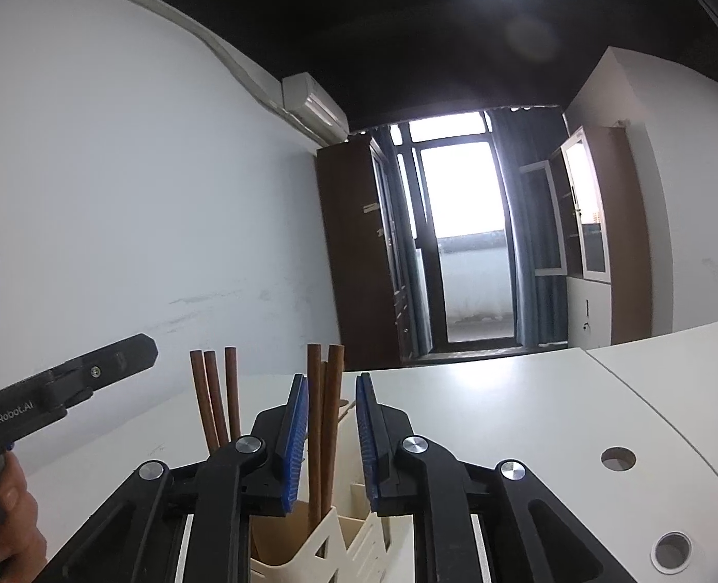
- Is distance camera to the cream slotted utensil holder seen at (307,572) smaller than 20 cm? Answer yes or no.
- Yes
- How much is the distance from the point at (461,495) to the cream slotted utensil holder seen at (307,572)? Reply in plain English.
- They're about 11.4 cm apart.
- is the point at (461,495) further away than 10 cm from cam
Answer yes or no.
- No
- What distance is there between the point at (94,478) and the point at (379,508)? Reply in plain English.
- They're about 60.2 cm apart.
